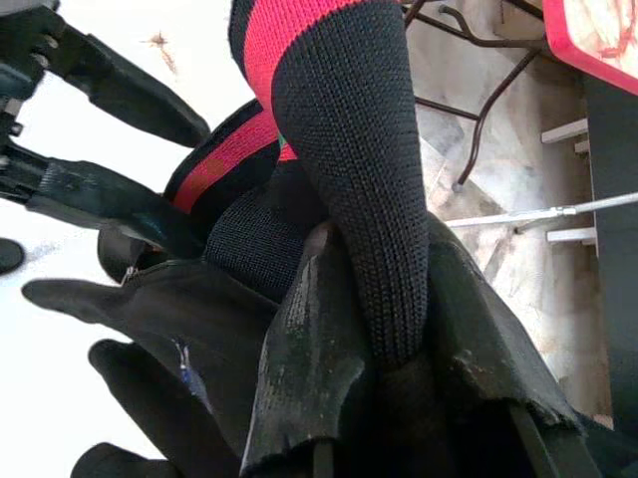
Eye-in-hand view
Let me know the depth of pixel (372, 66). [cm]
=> 6.2 centimetres.
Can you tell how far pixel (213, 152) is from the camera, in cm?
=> Estimated at 19.5 centimetres.
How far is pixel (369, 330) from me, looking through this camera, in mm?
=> About 62 millimetres.
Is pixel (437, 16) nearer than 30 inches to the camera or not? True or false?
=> False.
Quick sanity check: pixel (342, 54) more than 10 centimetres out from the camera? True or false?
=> False.
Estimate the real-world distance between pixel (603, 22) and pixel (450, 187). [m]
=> About 0.820 metres apart.
